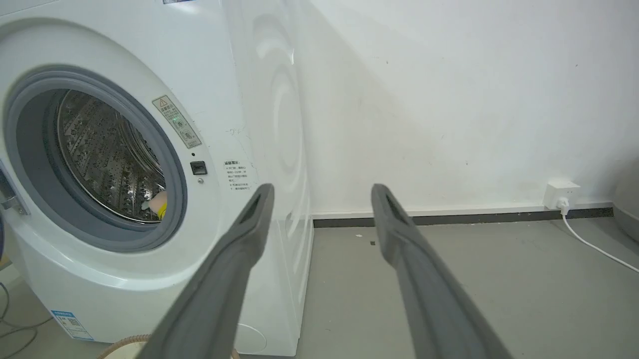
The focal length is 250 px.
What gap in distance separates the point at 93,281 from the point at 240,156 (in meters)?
0.466

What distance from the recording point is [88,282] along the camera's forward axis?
1.644 feet

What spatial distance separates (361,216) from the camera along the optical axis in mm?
959

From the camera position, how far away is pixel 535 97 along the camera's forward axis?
0.748 metres

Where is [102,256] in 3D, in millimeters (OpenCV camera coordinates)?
(-445, 162, 493)

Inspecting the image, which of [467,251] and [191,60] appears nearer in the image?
[191,60]

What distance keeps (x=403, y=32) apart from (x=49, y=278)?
108.5 centimetres

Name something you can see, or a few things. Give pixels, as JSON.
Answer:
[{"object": "plush toy", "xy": [159, 205]}]

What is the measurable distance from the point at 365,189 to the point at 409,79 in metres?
0.401

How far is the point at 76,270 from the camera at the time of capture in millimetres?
498

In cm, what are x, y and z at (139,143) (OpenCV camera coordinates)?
(-49.1, -9.4, 66.8)

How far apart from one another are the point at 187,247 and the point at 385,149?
0.664m

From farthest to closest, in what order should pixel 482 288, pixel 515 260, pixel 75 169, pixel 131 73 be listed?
pixel 515 260 > pixel 482 288 > pixel 75 169 > pixel 131 73

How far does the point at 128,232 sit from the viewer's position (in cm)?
51.1

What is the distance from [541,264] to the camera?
73.2 centimetres

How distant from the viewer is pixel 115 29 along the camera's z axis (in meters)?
0.295

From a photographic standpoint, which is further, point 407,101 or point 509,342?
point 407,101

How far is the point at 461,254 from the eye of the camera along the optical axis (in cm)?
80.4
